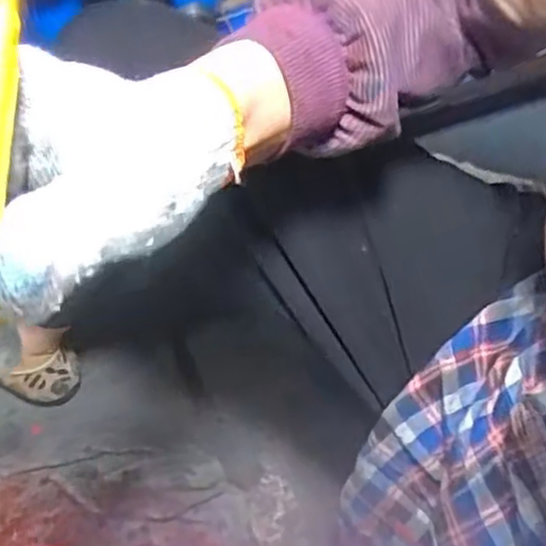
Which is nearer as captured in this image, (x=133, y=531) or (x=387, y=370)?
(x=387, y=370)

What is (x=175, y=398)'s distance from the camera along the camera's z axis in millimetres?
739

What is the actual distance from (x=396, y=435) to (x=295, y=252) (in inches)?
5.09

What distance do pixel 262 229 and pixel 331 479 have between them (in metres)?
0.43

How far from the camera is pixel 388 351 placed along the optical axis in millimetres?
442

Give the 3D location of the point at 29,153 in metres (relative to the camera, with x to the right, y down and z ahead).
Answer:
(-0.067, -0.033, 0.190)

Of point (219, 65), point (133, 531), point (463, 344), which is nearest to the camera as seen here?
point (219, 65)

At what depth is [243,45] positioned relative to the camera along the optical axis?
0.28 m

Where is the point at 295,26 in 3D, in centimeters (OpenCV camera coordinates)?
(0.9, -10.4, 30.4)

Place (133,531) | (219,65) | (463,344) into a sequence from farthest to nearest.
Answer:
(133,531), (463,344), (219,65)

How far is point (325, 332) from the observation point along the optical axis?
0.44 m

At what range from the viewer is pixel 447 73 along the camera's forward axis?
358mm

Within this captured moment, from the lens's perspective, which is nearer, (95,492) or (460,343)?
(460,343)

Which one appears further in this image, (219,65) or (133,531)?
(133,531)

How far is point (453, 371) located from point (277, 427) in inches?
14.70

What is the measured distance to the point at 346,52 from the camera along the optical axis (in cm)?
31.2

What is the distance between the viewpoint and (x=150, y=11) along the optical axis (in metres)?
0.41

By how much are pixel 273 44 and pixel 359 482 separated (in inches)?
11.45

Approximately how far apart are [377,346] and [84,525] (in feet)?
1.27

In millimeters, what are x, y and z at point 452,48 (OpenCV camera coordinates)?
(83, -106, 350)

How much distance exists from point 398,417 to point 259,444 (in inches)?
13.40

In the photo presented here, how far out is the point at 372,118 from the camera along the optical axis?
0.33m

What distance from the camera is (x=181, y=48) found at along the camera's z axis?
0.44 metres
